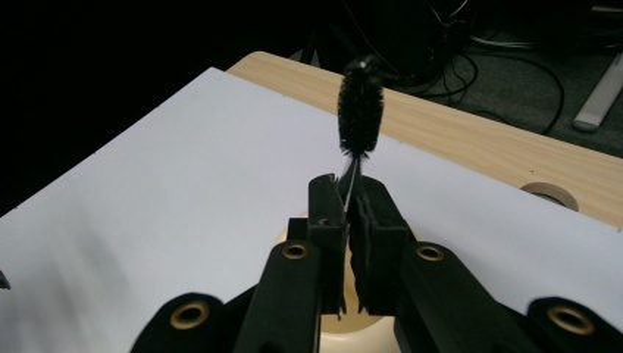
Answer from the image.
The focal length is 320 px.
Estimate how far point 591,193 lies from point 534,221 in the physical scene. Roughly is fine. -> Roughly 8 cm in a straight line.
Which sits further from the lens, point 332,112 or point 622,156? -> It would be point 622,156.
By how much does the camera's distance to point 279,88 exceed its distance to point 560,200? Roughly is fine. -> Estimated 22 cm.
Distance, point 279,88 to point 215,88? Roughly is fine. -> Looks like 11 cm.
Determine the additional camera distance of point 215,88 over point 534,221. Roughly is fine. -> 26 cm more distance.
